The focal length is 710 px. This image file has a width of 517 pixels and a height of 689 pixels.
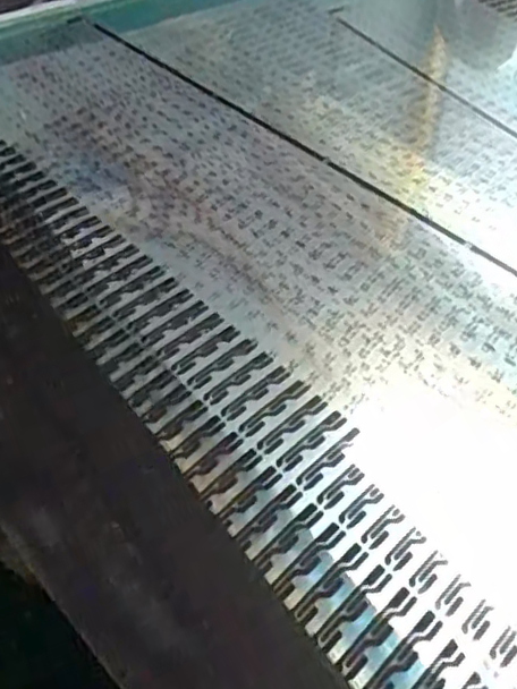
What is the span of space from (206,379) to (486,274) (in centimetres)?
14.4

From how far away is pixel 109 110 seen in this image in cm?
39.3

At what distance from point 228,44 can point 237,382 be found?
265 mm

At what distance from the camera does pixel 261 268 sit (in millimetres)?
323

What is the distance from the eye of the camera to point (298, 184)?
36.6cm

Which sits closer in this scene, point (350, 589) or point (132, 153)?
point (350, 589)

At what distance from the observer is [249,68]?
0.43 meters

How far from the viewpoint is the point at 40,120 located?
384 mm

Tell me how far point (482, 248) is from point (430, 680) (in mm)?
203

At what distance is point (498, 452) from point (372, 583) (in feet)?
0.24

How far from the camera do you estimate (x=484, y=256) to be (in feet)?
1.10

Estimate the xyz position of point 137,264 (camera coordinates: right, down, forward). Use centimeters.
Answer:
(-5.4, -3.6, 32.0)

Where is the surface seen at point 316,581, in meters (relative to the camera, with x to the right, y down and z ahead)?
(0.019, 0.076, 0.233)

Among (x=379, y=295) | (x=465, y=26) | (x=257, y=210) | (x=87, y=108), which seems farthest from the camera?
(x=465, y=26)

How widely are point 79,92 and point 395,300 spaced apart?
22.3cm

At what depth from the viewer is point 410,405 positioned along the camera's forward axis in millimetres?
278

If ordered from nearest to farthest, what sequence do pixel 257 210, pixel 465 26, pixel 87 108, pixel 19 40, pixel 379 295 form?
pixel 379 295 < pixel 257 210 < pixel 87 108 < pixel 19 40 < pixel 465 26

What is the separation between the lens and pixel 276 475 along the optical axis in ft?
0.84

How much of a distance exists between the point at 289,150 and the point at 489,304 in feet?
0.47

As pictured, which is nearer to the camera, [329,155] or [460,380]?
[460,380]

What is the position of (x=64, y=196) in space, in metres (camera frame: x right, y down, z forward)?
(-0.095, -0.073, 0.345)

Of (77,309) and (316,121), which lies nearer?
(77,309)

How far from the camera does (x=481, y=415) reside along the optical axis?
0.28 m
